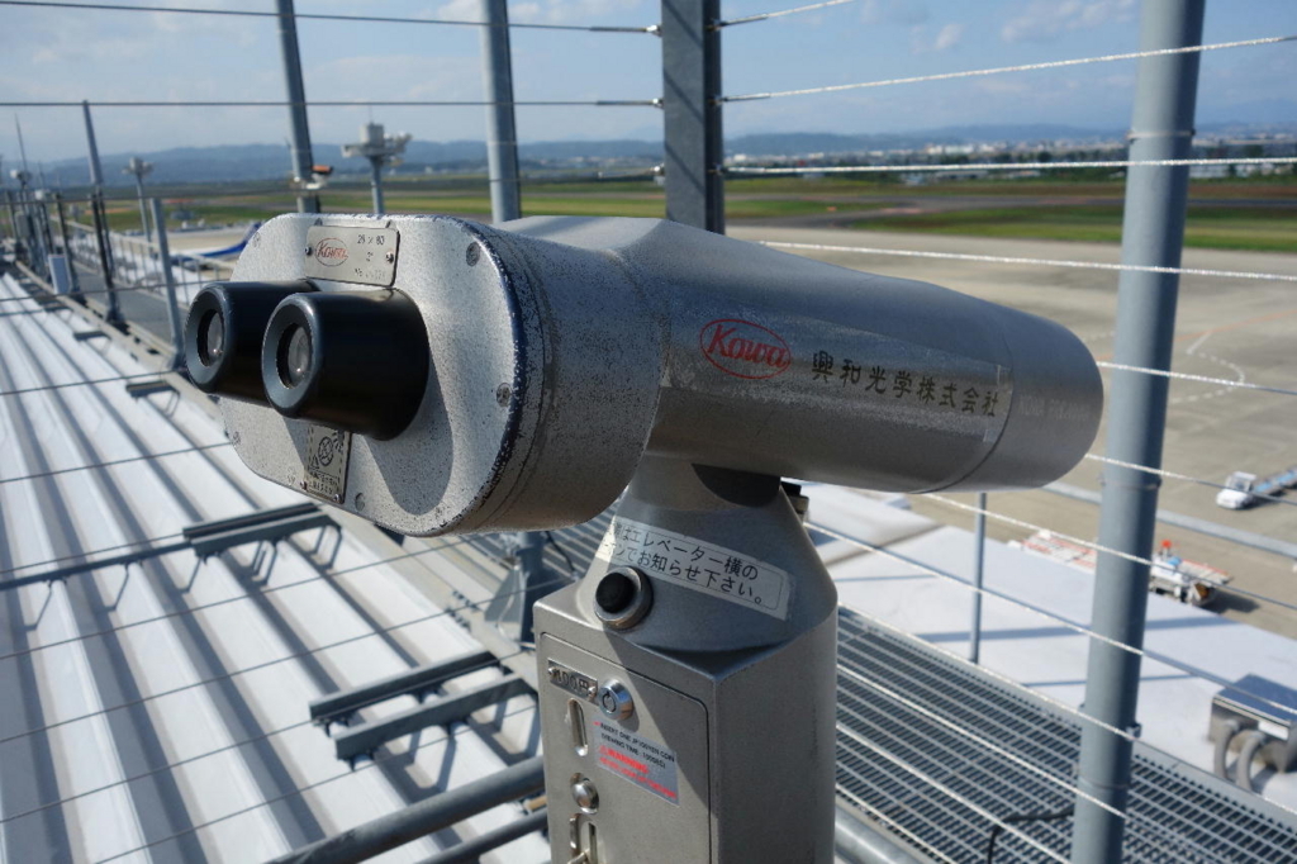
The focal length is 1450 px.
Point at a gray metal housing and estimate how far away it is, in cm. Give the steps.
Location: (679, 370)
Endpoints: (231, 402), (1100, 389)
Size in pixels = √((1100 - 231)² + (402 - 389)²) = 869 px
True size ≈ 43.7 cm
Distance from the camera = focal length × true size / size in pixels = 1450 × 43.7 / 869 = 72.9 cm
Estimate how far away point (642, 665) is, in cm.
82.3
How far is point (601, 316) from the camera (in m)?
0.664
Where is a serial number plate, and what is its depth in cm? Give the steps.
Location: (354, 255)
Endpoints: (310, 250), (395, 260)
Size in pixels = √((395 - 310)² + (260 - 250)²) = 86 px
True size ≈ 4.2 cm
Distance from the camera = focal length × true size / size in pixels = 1450 × 4.2 / 86 = 70.8 cm
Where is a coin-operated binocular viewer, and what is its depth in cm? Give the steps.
Location: (660, 430)
Endpoints: (200, 293), (1043, 482)
Size in pixels = √((1043 - 200)² + (482 - 293)²) = 864 px
True size ≈ 46.3 cm
Distance from the camera = focal length × true size / size in pixels = 1450 × 46.3 / 864 = 77.7 cm
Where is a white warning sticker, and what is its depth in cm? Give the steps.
Location: (698, 565)
Endpoints: (604, 535), (788, 597)
Size in pixels = √((788 - 604)² + (597 - 535)²) = 194 px
True size ≈ 11.0 cm
Distance from the camera = focal length × true size / size in pixels = 1450 × 11.0 / 194 = 82.2 cm
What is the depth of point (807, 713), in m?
0.848
